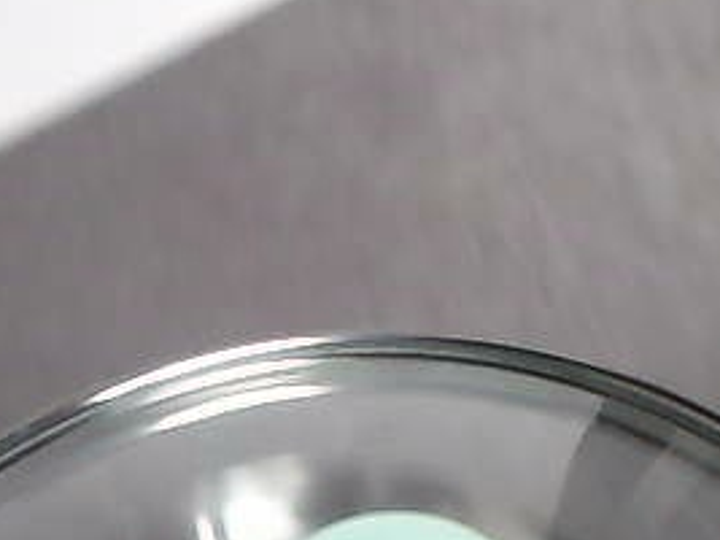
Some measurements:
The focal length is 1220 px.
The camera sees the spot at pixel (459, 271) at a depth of 57.0cm.
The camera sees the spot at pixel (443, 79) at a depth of 69.5cm.
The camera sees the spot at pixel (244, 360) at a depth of 19.3cm.
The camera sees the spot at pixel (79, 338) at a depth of 53.3cm.
